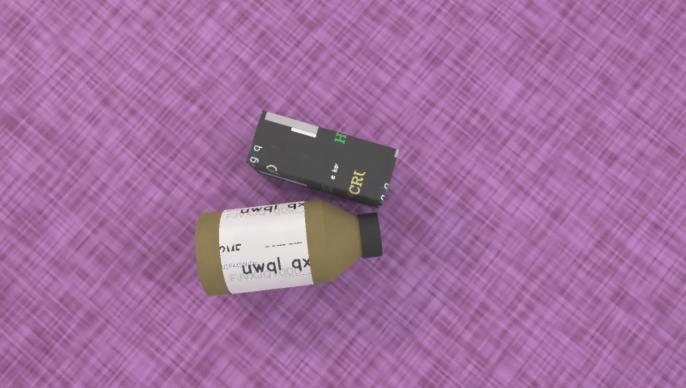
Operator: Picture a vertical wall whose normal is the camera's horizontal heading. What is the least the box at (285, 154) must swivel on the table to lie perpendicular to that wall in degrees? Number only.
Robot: 75
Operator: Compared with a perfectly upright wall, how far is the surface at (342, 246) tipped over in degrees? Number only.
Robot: 54
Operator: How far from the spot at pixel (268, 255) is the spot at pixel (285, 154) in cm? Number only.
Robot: 6.5
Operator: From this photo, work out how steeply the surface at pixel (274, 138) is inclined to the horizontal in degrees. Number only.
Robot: 0
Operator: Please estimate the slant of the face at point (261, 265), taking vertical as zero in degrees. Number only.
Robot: 66
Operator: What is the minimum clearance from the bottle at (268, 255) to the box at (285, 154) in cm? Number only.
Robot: 0.5
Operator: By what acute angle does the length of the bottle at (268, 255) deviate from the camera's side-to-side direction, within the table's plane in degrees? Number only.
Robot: 7
